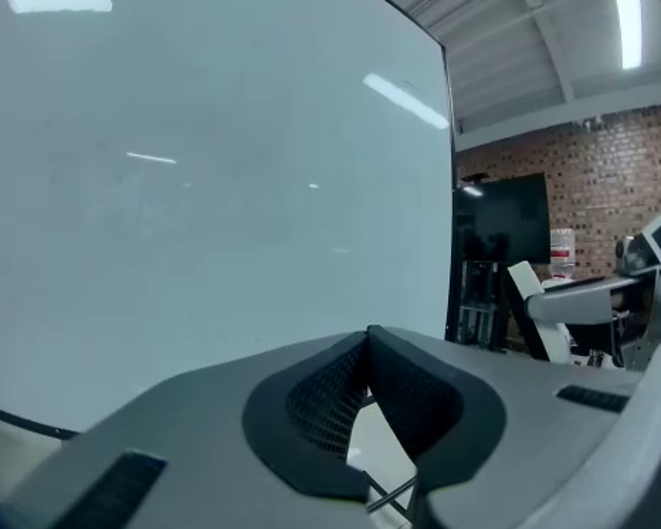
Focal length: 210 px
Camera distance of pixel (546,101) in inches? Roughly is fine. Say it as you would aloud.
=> forty inches
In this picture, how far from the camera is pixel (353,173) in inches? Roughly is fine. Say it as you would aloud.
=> eleven inches
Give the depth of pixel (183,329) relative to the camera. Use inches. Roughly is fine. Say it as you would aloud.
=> eight inches
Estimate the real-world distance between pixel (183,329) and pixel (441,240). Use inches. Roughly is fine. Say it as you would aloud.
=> sixteen inches
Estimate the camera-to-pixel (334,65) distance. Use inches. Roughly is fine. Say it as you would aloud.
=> nine inches
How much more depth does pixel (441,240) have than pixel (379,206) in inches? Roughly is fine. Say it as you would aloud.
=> three inches
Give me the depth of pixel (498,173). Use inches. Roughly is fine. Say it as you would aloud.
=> sixty-four inches
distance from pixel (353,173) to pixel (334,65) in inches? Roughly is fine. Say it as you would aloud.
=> seven inches
